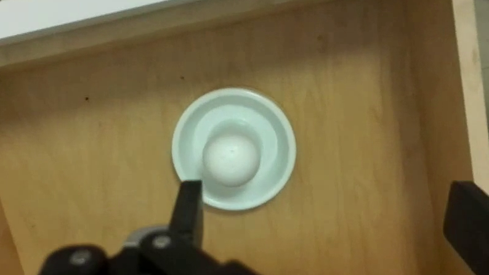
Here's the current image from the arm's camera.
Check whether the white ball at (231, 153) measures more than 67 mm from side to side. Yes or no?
no
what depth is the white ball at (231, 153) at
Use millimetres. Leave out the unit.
323
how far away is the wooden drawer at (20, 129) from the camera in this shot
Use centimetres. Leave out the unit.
38.5
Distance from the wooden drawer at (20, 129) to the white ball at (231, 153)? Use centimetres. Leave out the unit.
19.2
